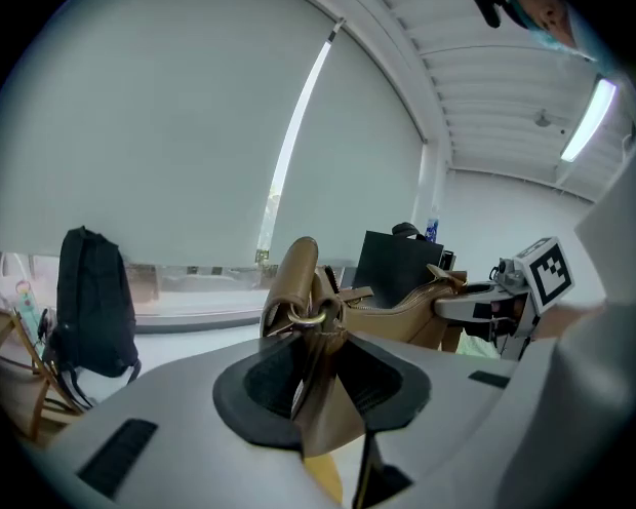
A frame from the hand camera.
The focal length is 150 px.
which nearer the point at x=386, y=222 vs the point at x=314, y=185: the point at x=314, y=185
sensor-to-point at x=339, y=151 distance: 79.3 cm
depth at the point at x=196, y=206: 47.0 cm
line length the point at x=339, y=151 to the point at x=276, y=217: 54.2 cm
the point at x=276, y=217 range from camera: 67.8 cm
depth of the point at x=197, y=187: 44.9 cm
depth reading for the point at x=362, y=188: 100.5 cm
